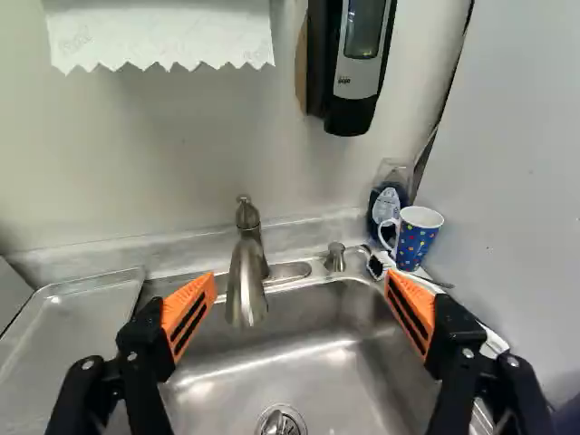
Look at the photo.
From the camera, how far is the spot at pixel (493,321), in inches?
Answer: around 15 in
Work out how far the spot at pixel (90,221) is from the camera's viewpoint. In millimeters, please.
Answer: around 451 mm
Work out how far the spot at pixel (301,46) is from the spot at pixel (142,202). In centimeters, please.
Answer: around 44 cm
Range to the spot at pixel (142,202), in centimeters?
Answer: around 46 cm
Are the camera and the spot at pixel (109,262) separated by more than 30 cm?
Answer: yes
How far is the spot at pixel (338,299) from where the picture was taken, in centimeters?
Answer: around 54 cm
